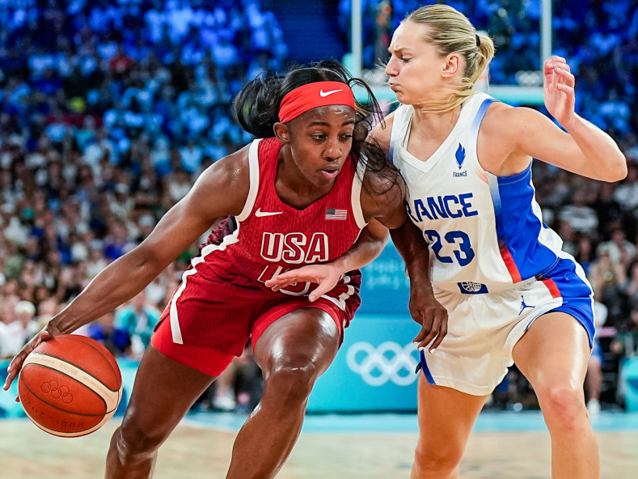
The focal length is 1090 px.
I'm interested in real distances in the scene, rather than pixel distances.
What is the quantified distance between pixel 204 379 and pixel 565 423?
140cm

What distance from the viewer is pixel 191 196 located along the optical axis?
12.5 feet

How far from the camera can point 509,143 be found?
3799mm

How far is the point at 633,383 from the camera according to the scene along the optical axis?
39.1 ft

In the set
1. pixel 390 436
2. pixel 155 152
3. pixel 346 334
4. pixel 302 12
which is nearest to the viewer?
pixel 390 436

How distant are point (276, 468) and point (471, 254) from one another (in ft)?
3.41

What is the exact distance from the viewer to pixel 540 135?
371cm

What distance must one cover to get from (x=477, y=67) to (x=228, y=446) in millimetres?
4886

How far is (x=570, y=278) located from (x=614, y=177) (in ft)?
1.68

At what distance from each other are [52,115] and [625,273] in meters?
8.31

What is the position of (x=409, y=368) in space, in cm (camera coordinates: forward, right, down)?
(1123, 93, 133)

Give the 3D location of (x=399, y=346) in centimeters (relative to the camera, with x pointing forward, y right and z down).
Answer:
(1108, 81, 109)

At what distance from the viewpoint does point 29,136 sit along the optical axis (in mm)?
15445

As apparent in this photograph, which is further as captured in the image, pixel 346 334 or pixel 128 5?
pixel 128 5

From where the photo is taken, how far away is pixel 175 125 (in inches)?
633

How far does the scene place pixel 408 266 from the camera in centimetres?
404

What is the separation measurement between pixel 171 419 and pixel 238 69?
43.3ft

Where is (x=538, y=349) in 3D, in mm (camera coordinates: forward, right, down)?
(3703, 745, 371)

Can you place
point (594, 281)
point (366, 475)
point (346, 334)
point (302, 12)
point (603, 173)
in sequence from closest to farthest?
1. point (603, 173)
2. point (366, 475)
3. point (346, 334)
4. point (594, 281)
5. point (302, 12)

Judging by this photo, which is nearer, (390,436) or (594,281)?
(390,436)

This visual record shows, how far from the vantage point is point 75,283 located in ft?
40.8

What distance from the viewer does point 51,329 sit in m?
3.77

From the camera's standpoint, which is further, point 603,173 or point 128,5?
point 128,5
